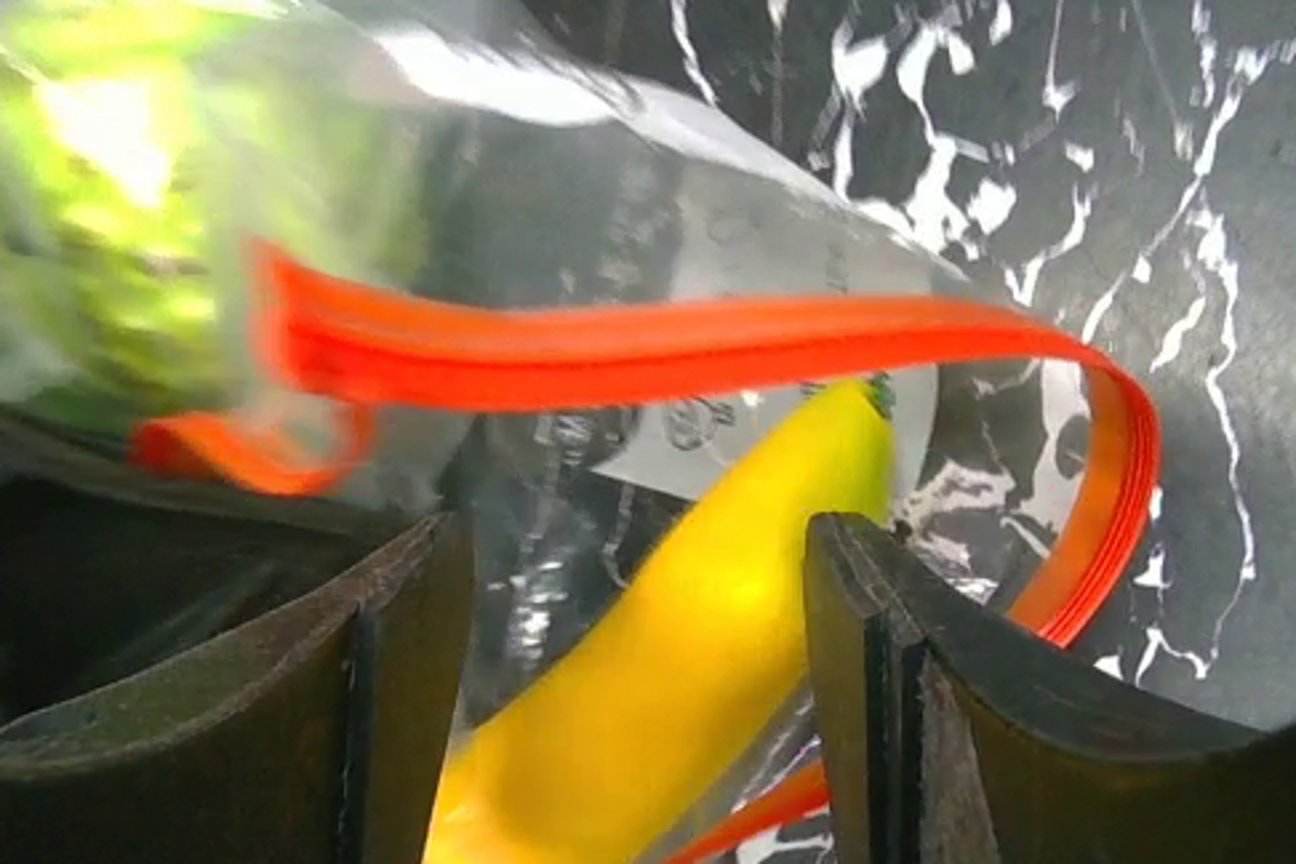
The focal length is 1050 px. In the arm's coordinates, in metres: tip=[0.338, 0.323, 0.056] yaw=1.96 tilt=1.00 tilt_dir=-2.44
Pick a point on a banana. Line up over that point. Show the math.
Banana: at (566, 785)
Spot straight below the gripper: (667, 529)
Offset right in the image: about -0.014 m
Offset up in the image: about -0.039 m
Image right, in the arm's axes = (cos(yaw), sin(yaw)) = (cos(1.96), sin(1.96)) = (-0.379, 0.925)
Image up, in the arm's axes = (-sin(yaw), cos(yaw)) = (-0.925, -0.379)
Move = offset right * image right + offset up * image up = -0.014 * (-0.379, 0.925) + (-0.039) * (-0.925, -0.379) = (0.041, 0.002) m
New position = tip + move = (0.338, 0.323) + (0.041, 0.002) = (0.379, 0.325) m
Length of the move = sqrt(0.041^2 + 0.002^2) = 0.041 m
Lined up already (within 0.02 m)? 0.041 >= 0.02, so no
